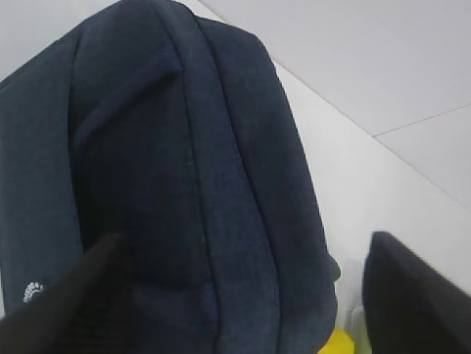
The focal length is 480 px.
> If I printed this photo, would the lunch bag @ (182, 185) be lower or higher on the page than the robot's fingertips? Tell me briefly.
In the photo, the lunch bag @ (182, 185) appears higher than the robot's fingertips.
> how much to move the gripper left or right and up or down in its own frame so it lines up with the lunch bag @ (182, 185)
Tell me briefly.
It's 2.9 cm to the left and 2.4 cm down.
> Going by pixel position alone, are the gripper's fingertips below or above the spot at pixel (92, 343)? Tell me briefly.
In the photo, the gripper's fingertips are above the spot at pixel (92, 343).
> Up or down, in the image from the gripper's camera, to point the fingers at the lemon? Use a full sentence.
As shown by the wrist cam, the gripper reaches the lemon in aim by moving down.
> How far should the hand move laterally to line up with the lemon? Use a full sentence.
The horizontal offset in the image from the tool tip to the lemon is 8.8 cm to the right.
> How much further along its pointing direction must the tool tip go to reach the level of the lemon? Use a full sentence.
In the gripper's forward direction, the gap from the tips to the lemon measures 27.0 cm.
